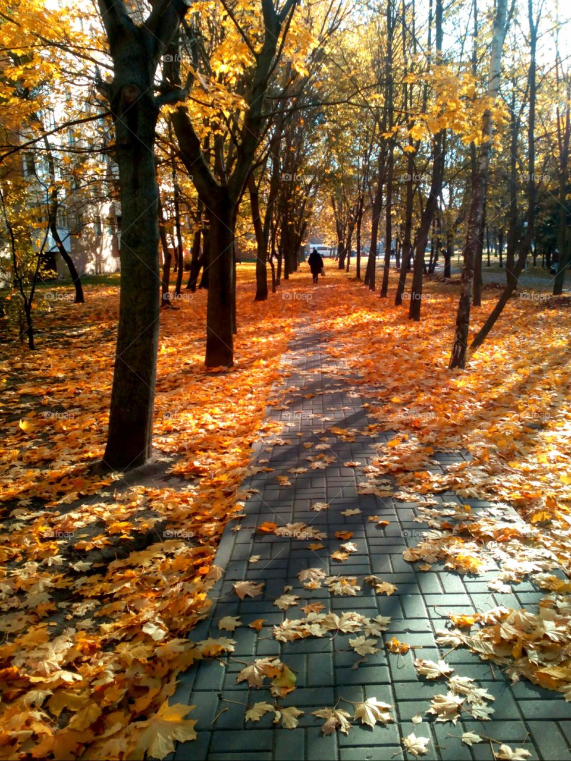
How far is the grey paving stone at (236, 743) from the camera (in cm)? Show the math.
Edges: (209, 745), (272, 745)
Real span ≈ 27.6 cm
Span in pixels = 272 - 209 = 63 px
Focal length ≈ 580 px
Distance = focal length * real span / span in pixels = 580 * 27.6 / 63 = 254.1 cm
